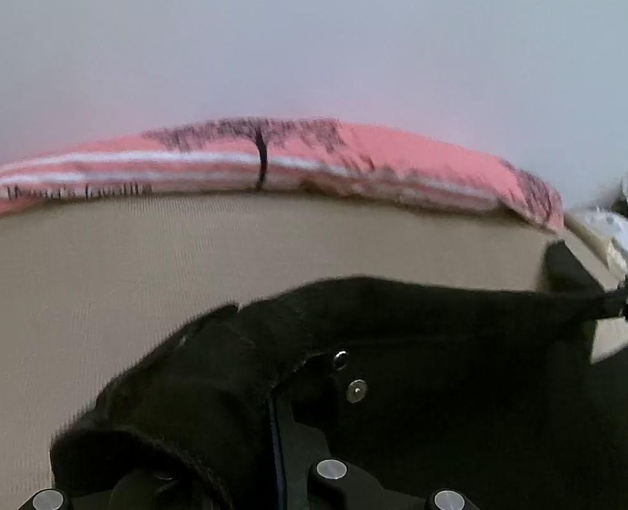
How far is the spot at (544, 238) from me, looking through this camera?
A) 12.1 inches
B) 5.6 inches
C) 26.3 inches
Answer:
C)
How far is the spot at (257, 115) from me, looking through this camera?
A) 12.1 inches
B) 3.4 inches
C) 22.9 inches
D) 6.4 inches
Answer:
C)
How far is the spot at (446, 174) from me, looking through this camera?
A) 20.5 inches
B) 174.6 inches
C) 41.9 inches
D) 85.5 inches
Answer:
A)
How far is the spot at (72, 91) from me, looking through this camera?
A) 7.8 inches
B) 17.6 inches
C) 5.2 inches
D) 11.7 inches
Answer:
B)
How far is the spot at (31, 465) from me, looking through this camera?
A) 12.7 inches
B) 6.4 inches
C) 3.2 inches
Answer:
B)
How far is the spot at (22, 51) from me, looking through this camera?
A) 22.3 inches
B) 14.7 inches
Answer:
B)
